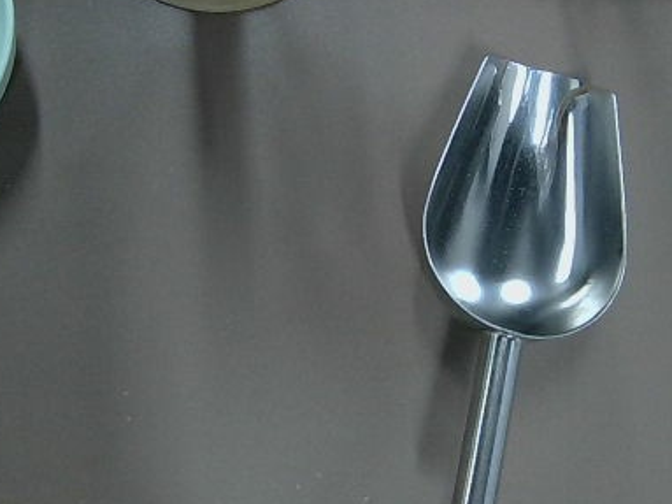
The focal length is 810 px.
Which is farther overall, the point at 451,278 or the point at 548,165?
the point at 548,165

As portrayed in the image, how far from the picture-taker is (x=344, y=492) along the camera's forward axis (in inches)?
15.44

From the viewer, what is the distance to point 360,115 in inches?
16.23

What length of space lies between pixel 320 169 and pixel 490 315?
111 millimetres

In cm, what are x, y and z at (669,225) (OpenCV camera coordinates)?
(17.2, -1.4, 42.5)

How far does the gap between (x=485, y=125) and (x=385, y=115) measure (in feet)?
0.167

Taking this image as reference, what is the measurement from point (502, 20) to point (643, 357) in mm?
188

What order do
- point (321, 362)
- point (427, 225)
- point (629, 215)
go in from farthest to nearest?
1. point (629, 215)
2. point (321, 362)
3. point (427, 225)

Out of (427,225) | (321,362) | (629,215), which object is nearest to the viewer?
(427,225)

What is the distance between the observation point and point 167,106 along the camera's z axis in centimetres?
40.1

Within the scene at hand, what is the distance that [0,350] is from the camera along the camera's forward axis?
380 millimetres

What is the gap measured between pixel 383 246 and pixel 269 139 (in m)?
0.078

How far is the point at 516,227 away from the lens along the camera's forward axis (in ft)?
1.285

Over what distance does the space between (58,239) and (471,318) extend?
199 mm

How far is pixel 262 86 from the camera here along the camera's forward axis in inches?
16.06

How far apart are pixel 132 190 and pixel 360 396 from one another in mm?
150

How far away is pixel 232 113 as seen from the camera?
405mm

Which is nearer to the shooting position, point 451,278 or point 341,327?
point 451,278

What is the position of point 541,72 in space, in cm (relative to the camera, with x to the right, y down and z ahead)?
(10.4, -9.1, 41.7)

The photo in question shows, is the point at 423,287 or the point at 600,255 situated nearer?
the point at 600,255

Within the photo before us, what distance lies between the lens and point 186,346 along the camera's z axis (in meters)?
0.391

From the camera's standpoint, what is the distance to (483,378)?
361 millimetres

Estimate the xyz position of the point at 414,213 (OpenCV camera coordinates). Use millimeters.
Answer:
(40, -19, 410)
